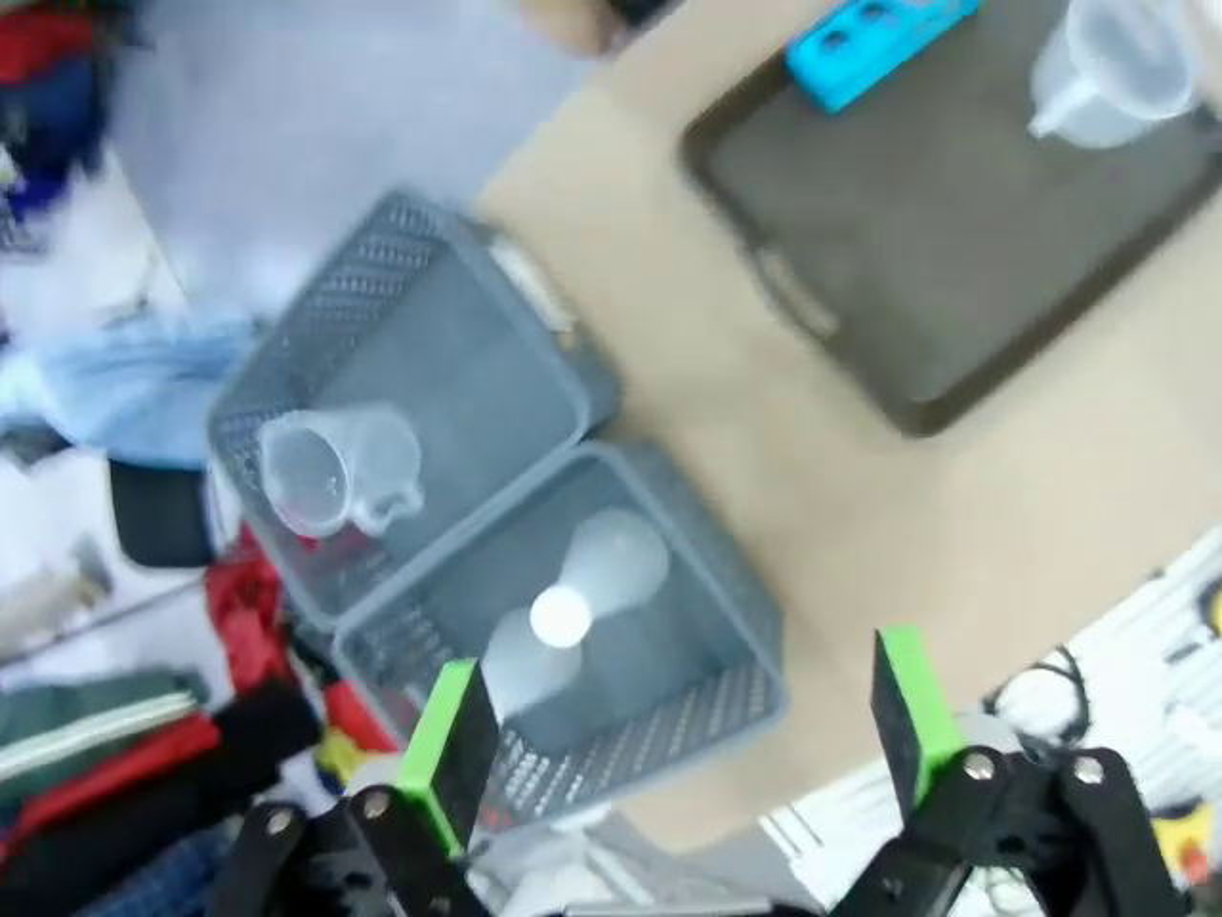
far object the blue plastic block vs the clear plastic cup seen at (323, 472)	The clear plastic cup
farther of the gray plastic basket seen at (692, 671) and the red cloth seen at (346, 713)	The red cloth
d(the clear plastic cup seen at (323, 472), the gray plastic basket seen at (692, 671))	362 millimeters
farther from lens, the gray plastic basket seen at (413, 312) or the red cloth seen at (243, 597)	The red cloth
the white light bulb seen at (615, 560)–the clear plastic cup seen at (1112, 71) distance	557 millimeters
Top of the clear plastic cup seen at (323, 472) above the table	122 millimeters
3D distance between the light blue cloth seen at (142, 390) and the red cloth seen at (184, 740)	706 millimeters
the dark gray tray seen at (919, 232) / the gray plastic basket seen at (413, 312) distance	421 millimeters
